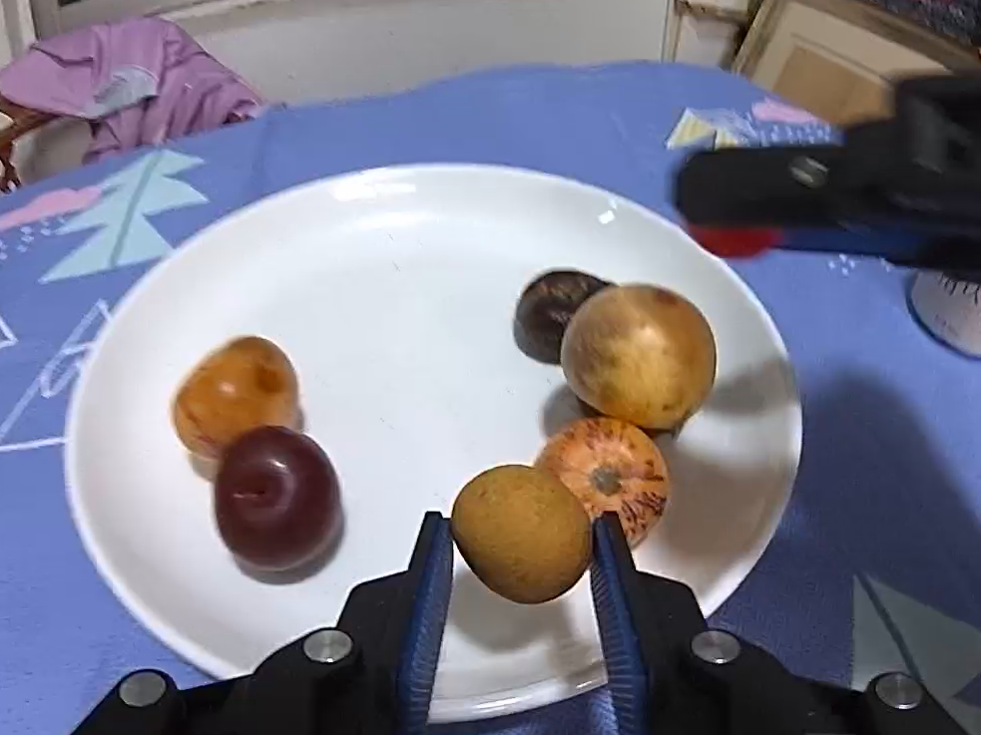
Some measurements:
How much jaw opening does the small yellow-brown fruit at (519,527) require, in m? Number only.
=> 0.024
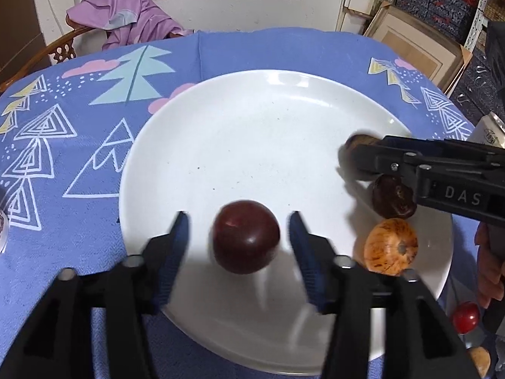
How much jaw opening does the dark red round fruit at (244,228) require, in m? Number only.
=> 0.034
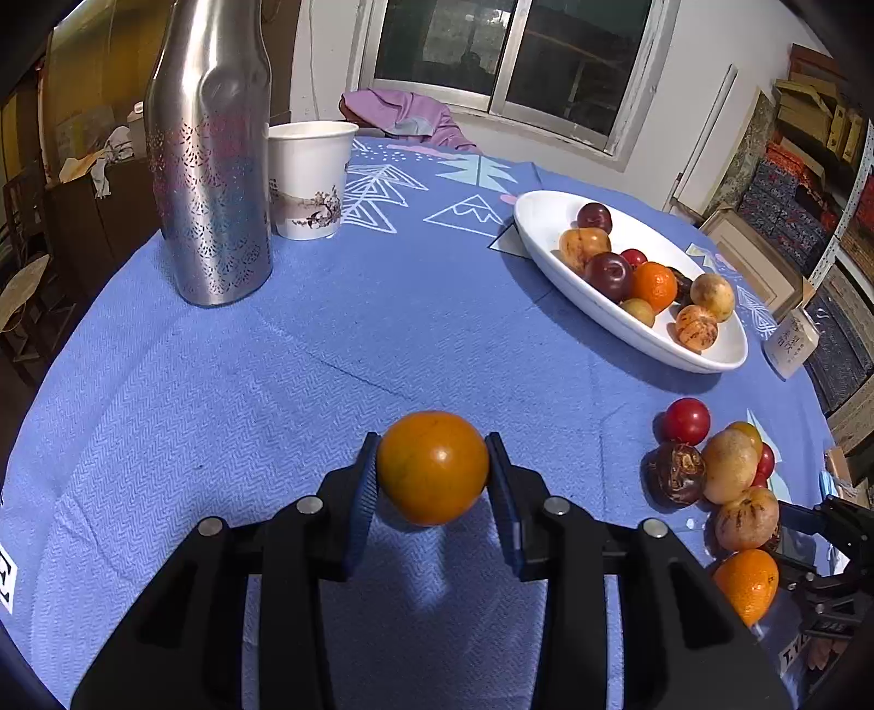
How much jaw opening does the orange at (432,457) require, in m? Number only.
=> 0.035
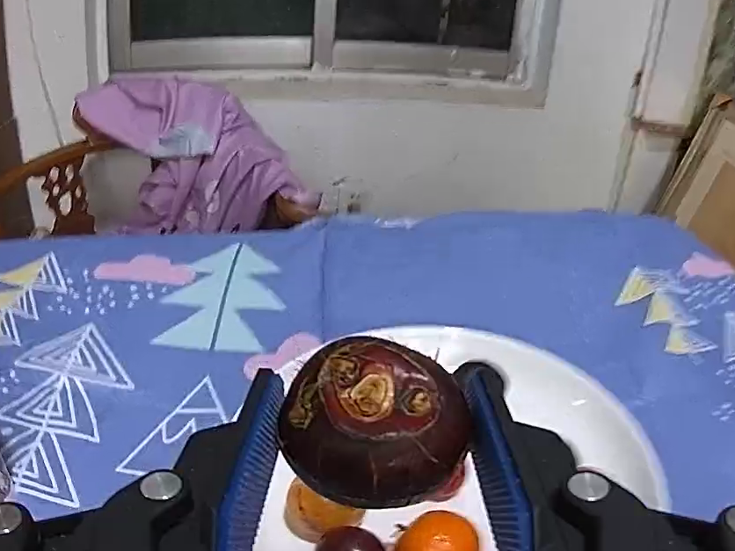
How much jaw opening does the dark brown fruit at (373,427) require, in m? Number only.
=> 0.037
